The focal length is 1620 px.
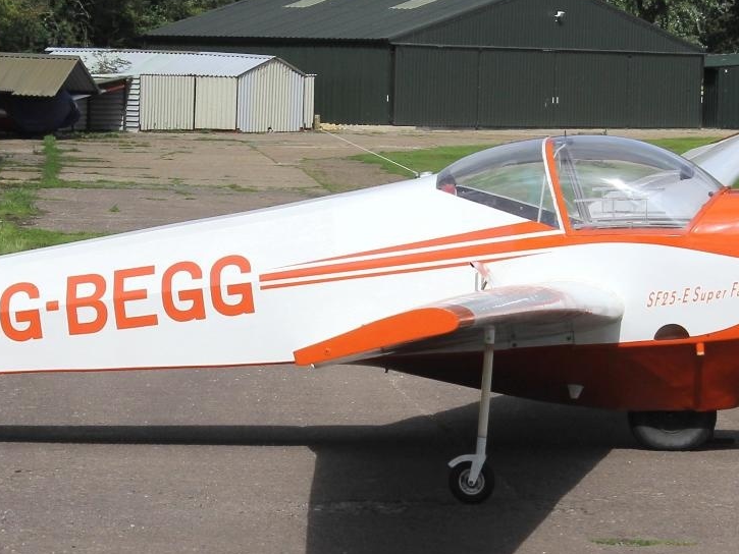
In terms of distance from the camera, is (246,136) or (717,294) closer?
(717,294)

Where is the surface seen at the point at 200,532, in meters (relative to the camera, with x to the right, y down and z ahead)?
(-0.87, 1.32, 8.30)

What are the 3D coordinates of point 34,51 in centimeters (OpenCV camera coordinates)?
(-1483, -1002, 7095)

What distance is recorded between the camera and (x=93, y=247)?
9.96m

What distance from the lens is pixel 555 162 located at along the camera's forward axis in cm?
993

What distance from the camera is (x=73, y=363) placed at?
31.8 ft

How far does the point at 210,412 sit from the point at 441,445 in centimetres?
189

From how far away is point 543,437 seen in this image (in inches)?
424

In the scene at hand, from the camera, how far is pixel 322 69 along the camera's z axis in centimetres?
6395

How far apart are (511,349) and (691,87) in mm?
56310

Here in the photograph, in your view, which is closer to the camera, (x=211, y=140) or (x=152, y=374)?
(x=152, y=374)

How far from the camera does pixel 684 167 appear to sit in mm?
10182

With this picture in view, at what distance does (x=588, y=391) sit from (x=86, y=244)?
3.23 m

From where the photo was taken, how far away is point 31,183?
3385 centimetres

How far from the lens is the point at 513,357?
9963mm

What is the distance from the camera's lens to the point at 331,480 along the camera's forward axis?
9.51 m

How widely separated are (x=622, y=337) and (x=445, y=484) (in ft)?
4.54

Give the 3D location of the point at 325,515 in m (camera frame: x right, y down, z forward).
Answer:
(-0.23, 1.28, 8.65)

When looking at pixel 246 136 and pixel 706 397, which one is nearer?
pixel 706 397

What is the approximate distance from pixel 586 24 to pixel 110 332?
5559 centimetres

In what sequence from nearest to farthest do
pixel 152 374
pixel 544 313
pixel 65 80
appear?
pixel 544 313
pixel 152 374
pixel 65 80

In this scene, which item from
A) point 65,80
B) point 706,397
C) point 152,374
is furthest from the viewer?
point 65,80

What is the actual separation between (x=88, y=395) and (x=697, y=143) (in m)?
41.7
